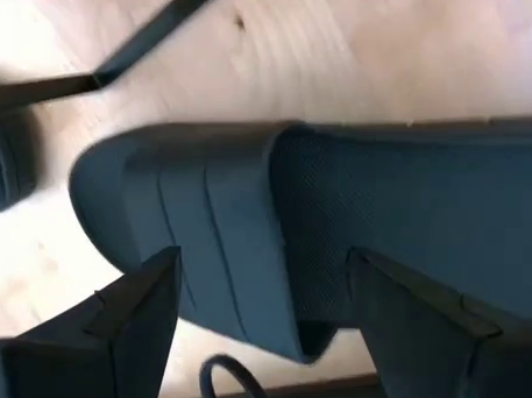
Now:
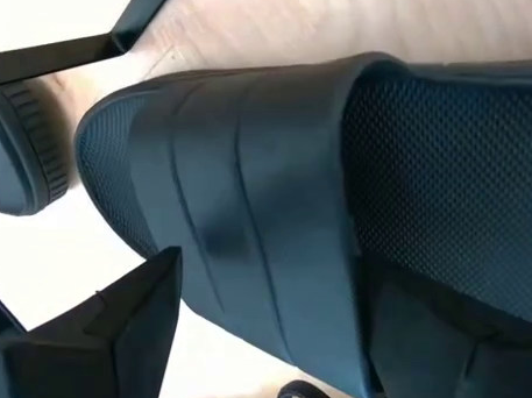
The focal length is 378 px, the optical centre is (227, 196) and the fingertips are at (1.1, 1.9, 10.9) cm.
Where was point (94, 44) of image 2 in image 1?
[80, 82]
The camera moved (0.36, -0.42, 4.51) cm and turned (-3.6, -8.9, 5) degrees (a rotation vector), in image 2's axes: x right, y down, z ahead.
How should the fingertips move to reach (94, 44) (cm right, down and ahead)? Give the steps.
Match in image 1: (80, 82)
Lens distortion: small
Corrected for the turn = (80, 82) rotated by (3.6, 8.9, -5) degrees = (132, 72)
Parallax in x = 132 - 94 = 38 px
Pixels from centre = 132 - 227 = -95 px
Depth = (focal length × move right - pixels from centre × move ahead) / parallax = (378 × 0.36 - (-95) × 4.51) / 38 = (136.08 - (-428.45)) / 38 = 564.53 / 38 = 14.9 cm
Right of the camera = (x - centre x) × depth / focal length = (94 - 227) × 14.9 / 378 = -5.2 cm
Down from the camera = (y - centre y) × depth / focal length = (44 - 196) × 14.9 / 378 = -6.0 cm
From the fingertips = (right, down, depth) - fingertips = (-5.2, -6.0, 14.9) - (1.1, 1.9, 10.9) = (-6.3, -7.9, 4.0) cm
Between the fingers? no
